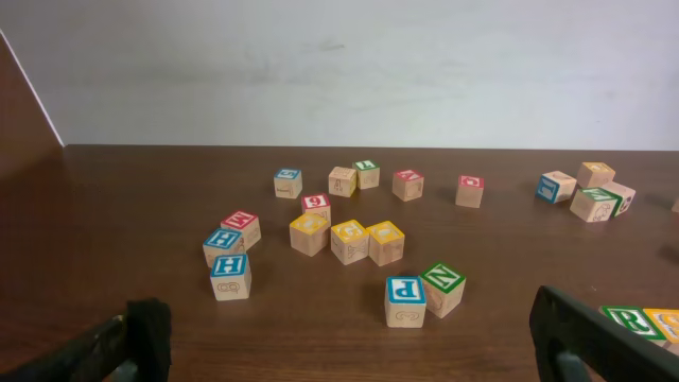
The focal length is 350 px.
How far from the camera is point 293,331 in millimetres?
288

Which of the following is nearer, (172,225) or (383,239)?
(383,239)

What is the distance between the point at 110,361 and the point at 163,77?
2.011 feet

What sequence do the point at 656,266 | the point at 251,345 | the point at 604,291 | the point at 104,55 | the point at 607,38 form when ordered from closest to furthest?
the point at 251,345 → the point at 604,291 → the point at 656,266 → the point at 607,38 → the point at 104,55

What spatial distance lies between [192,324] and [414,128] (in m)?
0.459

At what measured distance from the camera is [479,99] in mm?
570

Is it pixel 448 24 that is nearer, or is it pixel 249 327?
pixel 249 327

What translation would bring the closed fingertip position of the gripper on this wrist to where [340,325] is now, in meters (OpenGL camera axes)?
(0.001, -0.080, -0.199)

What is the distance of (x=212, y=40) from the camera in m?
0.547

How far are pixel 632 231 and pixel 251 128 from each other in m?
0.571

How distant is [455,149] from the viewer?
61.2 cm

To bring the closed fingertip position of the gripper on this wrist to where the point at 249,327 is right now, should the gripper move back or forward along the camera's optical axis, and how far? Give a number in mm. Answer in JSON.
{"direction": "forward", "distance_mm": 197}

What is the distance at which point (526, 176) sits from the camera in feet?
1.717

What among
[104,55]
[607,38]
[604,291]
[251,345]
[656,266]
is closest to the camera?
[251,345]

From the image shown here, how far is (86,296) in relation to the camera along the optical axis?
12.68 inches

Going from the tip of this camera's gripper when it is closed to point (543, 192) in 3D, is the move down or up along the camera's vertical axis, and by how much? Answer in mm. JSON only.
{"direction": "up", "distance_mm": 33}

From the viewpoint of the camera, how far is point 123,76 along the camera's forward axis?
0.584 m

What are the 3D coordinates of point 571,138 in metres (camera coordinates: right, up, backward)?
(0.404, 0.093, -0.597)

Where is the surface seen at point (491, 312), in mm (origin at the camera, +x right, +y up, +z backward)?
(135, -107, -305)

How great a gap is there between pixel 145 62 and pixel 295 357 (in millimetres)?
542

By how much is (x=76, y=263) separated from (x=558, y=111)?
71.2 cm

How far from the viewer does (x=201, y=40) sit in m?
0.548

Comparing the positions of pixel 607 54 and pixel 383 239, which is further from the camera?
pixel 607 54

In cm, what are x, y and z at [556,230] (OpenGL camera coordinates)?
(25.6, -4.6, -40.5)

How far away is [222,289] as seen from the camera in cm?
31.0

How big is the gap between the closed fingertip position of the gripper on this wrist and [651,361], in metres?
0.066

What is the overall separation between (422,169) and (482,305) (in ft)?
0.898
